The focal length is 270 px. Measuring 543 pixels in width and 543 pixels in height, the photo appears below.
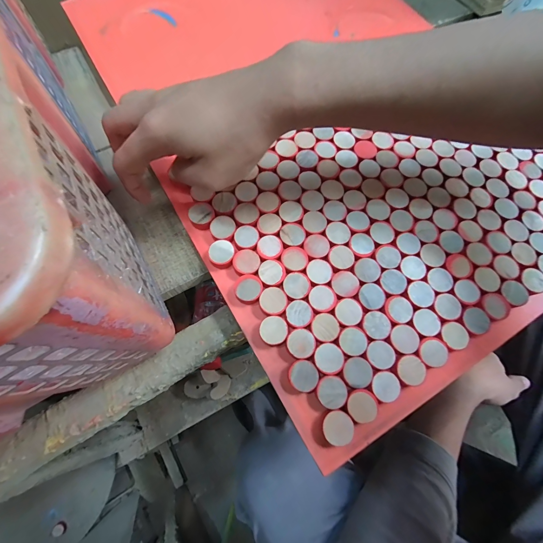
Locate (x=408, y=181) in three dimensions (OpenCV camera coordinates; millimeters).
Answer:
(129, -85, 258)

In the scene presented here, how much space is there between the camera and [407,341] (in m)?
0.21

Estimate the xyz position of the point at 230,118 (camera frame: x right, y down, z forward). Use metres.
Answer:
(-0.025, -0.094, 0.168)

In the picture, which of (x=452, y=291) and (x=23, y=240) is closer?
(x=23, y=240)

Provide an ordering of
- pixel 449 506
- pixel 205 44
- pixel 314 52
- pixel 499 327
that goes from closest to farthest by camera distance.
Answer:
pixel 314 52 < pixel 499 327 < pixel 449 506 < pixel 205 44

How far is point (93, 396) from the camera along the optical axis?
22.2 cm

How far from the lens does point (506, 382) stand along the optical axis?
31.9 centimetres

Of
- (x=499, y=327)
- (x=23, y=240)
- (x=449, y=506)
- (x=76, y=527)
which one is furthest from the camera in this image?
(x=76, y=527)

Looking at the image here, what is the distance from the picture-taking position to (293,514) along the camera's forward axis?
0.874ft

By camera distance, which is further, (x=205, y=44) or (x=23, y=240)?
(x=205, y=44)

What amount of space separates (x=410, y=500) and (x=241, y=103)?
338mm

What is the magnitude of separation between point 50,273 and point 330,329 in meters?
0.18

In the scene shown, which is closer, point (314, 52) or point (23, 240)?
point (23, 240)

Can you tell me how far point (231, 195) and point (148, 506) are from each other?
0.76m

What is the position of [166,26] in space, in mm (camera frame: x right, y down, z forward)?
(-131, -305, 341)

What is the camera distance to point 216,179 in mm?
188

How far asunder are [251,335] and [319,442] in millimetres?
90

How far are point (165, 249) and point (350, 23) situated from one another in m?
0.37

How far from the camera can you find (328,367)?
0.20m

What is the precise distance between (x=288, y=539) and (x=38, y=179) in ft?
1.13

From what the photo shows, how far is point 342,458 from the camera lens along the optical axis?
194mm

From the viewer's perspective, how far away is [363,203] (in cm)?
24.9

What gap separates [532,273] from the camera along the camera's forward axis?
233 millimetres
